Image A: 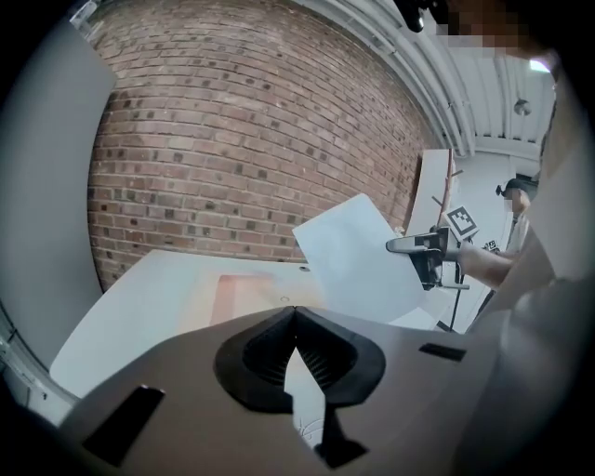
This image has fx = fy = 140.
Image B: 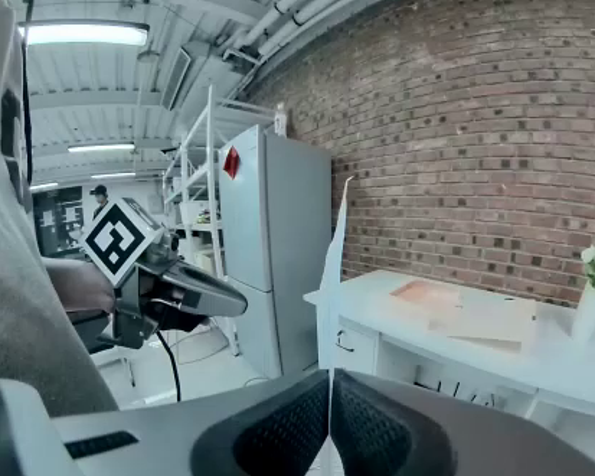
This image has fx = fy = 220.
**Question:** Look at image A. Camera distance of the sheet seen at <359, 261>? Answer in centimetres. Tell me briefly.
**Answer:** The camera is 28 cm from the sheet seen at <359, 261>.

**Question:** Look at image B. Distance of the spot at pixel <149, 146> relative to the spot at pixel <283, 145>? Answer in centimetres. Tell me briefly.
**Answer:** Estimated: 480 cm.

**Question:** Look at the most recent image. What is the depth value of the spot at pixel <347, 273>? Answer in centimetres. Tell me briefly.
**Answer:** About 147 cm from the camera.

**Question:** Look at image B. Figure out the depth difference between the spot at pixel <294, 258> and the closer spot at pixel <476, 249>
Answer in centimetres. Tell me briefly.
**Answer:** Just about 46 cm.

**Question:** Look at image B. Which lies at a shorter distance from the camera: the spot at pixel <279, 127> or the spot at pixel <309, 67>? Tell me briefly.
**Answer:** The spot at pixel <279, 127>, by the look of it.

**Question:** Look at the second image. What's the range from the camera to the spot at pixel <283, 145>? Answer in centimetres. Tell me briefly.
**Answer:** 117 cm from the camera.

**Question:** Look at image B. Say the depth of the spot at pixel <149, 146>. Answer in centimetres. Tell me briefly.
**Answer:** It's about 437 cm away.

